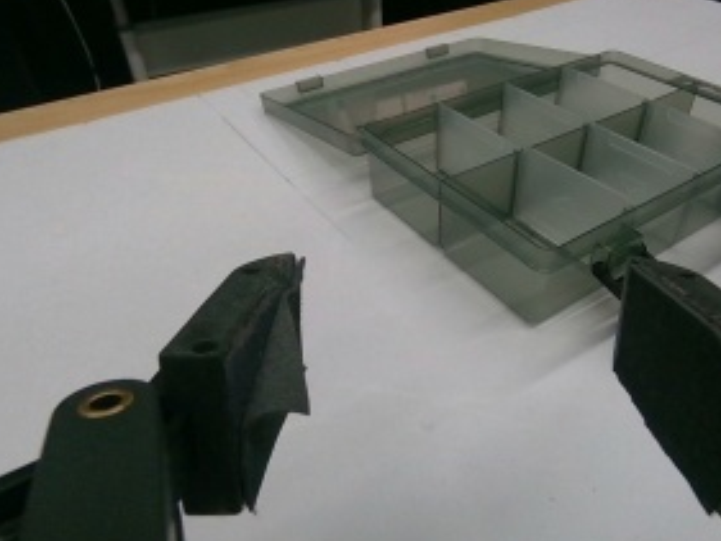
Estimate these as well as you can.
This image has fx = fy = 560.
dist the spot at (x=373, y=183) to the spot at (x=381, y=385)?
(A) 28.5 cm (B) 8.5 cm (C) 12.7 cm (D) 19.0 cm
C
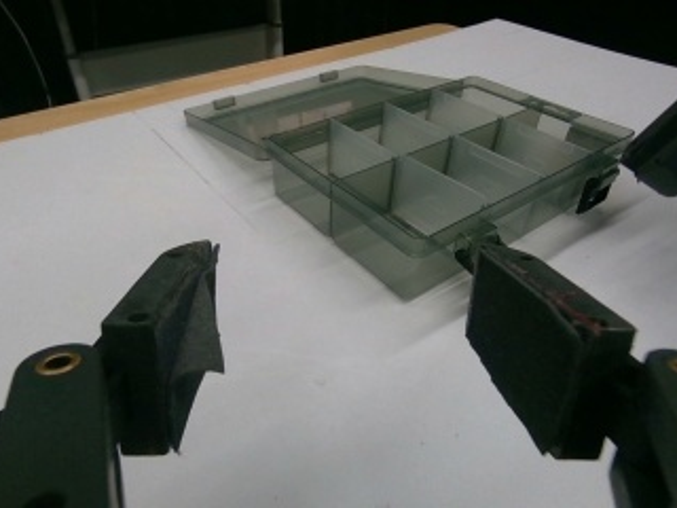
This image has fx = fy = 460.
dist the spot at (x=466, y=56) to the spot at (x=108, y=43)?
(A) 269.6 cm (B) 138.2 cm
B
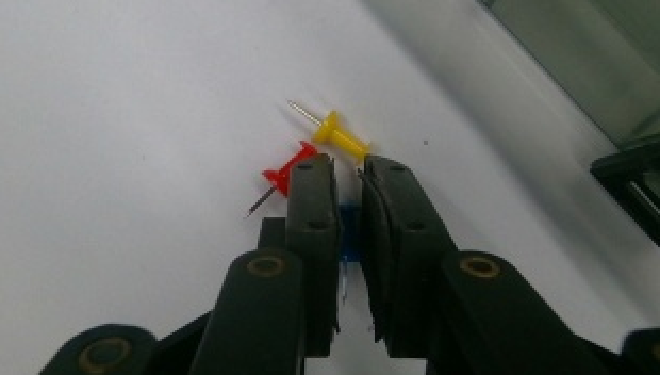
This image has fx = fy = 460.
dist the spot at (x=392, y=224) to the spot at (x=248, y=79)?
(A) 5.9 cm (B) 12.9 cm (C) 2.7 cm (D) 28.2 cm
A
